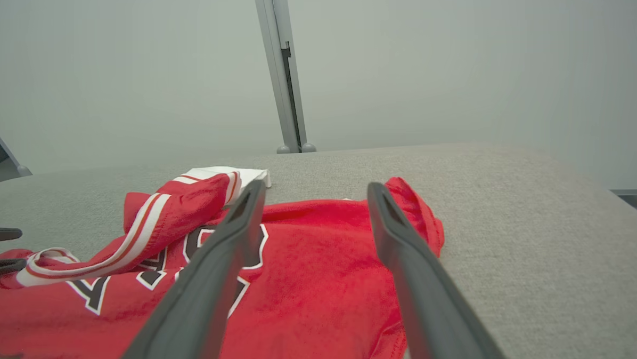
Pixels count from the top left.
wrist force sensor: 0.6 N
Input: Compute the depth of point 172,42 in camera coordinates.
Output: approximately 59.7 cm
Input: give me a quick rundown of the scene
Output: A red garment with white stripes and black-and-white lettering lies crumpled on a grey speckled surface. Two blurry dark gripper fingers reach in over it from the bottom, and part of another dark tool shows at the left edge. Behind it is a plain pale backdrop with a metal post.
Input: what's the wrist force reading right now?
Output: 0.6 N
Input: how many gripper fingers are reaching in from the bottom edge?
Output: two gripper fingers
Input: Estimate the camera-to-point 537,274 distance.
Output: approximately 19.2 cm
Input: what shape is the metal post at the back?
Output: It's long, straight and narrow, standing close to upright with a slight tilt.
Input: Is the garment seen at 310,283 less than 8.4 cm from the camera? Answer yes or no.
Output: no
